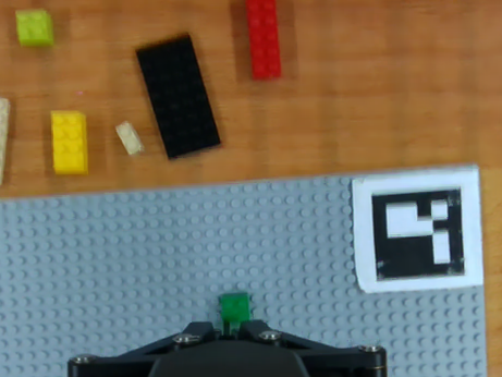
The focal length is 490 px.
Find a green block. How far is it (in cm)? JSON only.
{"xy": [234, 311], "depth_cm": 28.0}
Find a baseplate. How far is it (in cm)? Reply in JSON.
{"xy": [150, 251], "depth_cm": 28.7}
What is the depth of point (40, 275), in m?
0.290
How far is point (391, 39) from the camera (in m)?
0.279
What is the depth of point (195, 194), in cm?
28.3
